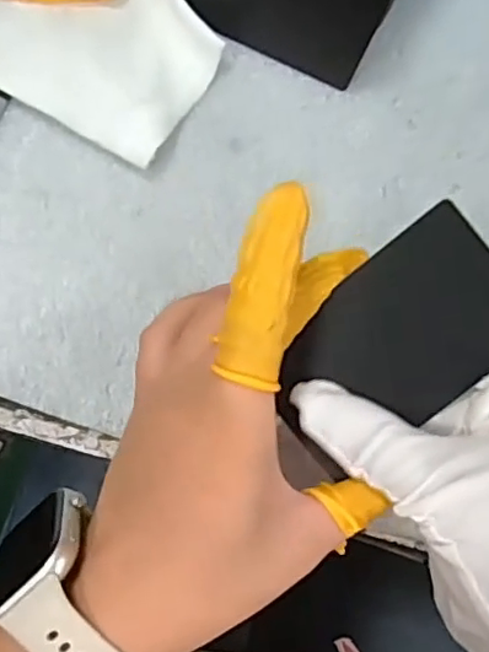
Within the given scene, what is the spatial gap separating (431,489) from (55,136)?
0.711 feet

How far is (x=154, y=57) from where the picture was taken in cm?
31.4

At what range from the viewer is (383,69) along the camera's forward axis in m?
0.33

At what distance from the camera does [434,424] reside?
23.4cm

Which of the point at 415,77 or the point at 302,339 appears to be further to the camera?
the point at 415,77

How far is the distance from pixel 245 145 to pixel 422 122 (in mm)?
83

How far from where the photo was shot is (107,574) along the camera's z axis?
21.1 cm

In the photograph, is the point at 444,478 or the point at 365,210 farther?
the point at 365,210

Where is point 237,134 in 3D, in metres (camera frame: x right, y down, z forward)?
(-0.003, -0.084, 0.320)

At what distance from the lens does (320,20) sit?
306 millimetres

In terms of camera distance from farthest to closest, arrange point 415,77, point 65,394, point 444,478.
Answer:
point 415,77, point 65,394, point 444,478

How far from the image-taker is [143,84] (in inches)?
12.28

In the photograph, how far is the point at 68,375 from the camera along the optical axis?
0.30 m

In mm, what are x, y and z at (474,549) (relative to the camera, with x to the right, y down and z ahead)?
(67, 66, 204)

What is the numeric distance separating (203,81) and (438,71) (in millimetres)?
108

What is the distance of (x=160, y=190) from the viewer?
313mm

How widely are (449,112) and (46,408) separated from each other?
225 millimetres

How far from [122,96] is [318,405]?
0.17m

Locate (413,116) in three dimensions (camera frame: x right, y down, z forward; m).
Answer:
(0.077, -0.095, 0.331)

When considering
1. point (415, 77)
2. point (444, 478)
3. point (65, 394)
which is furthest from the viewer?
point (415, 77)

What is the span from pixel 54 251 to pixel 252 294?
0.14 m

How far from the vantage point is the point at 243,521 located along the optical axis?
197 millimetres
